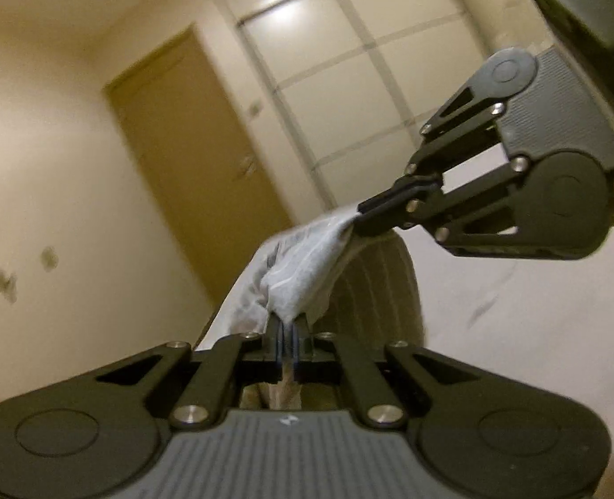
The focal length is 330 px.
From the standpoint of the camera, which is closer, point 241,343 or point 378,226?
point 241,343

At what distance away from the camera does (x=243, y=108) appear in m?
2.446

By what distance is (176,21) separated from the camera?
2243 mm

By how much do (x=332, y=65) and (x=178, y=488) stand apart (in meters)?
2.776

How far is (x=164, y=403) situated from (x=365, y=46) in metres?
2.830

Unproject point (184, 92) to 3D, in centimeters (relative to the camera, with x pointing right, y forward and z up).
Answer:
(-99.7, 238.8, 130.1)

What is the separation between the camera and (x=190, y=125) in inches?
96.97

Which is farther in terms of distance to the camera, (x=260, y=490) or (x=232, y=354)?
(x=232, y=354)

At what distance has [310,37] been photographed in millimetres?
2300

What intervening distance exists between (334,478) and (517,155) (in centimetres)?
13.6

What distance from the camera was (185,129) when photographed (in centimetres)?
247.2

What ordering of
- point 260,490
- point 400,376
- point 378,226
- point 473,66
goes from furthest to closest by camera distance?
point 473,66
point 378,226
point 400,376
point 260,490

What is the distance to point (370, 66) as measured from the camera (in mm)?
2343

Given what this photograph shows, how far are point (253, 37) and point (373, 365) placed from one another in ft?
9.502

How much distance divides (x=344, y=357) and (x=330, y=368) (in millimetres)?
10

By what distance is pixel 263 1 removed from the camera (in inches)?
87.11

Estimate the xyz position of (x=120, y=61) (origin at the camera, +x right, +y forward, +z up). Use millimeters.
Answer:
(-1670, 2304, 1710)

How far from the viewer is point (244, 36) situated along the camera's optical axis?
2304mm

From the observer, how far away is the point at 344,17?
2228mm

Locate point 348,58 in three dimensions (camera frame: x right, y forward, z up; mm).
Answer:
(344, 2334, 1525)

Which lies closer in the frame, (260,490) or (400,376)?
(260,490)

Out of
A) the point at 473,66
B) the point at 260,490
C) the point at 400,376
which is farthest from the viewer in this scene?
the point at 473,66

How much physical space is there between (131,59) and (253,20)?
1143mm
